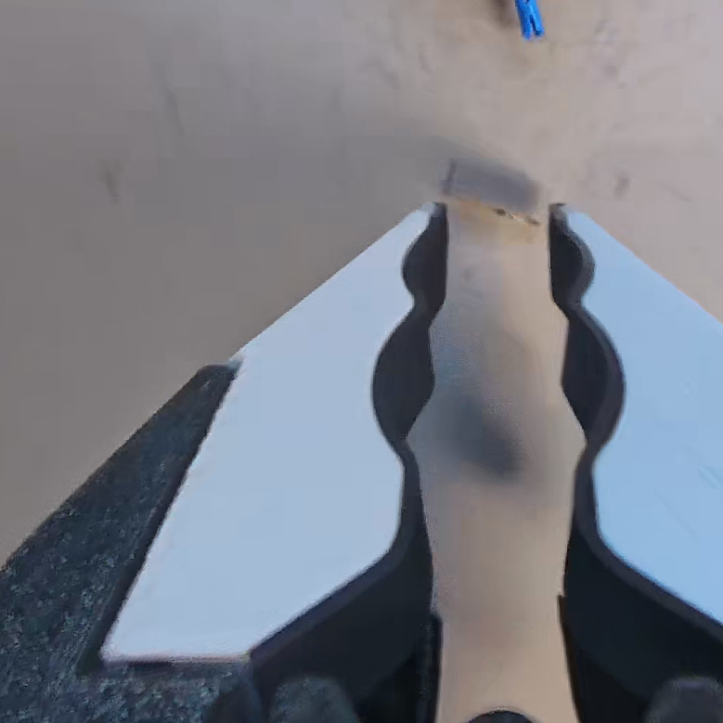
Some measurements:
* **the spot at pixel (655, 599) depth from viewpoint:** 0.066 m.
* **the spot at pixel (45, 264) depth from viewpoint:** 0.187 m.
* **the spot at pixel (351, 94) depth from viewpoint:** 0.173 m.
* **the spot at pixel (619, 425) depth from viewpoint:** 0.083 m.
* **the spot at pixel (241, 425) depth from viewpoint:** 0.091 m.
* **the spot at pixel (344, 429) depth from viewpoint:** 0.088 m.
